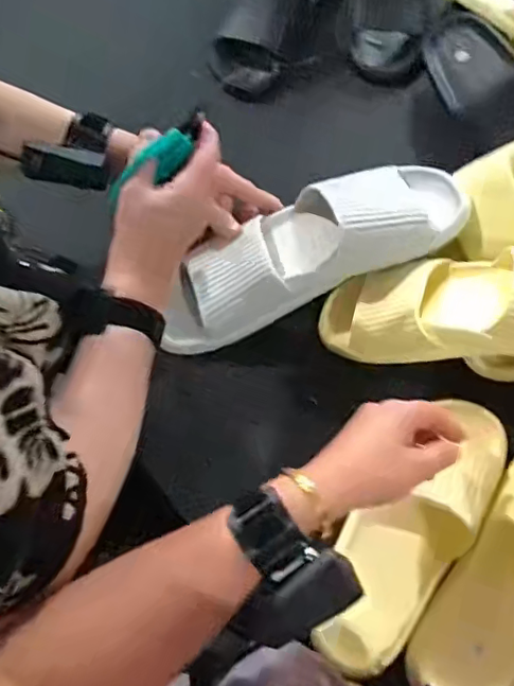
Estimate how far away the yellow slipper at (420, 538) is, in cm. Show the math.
Edge pixels: (490, 411), (326, 657)
True span across the line of sight ~ 25.5 cm
Span in the image = sqrt((490 - 326)**2 + (657 - 411)**2) = 296 px
Focal length ~ 610 px
Depth = focal length * true span / span in the image = 610 * 25.5 / 296 = 52.6 cm
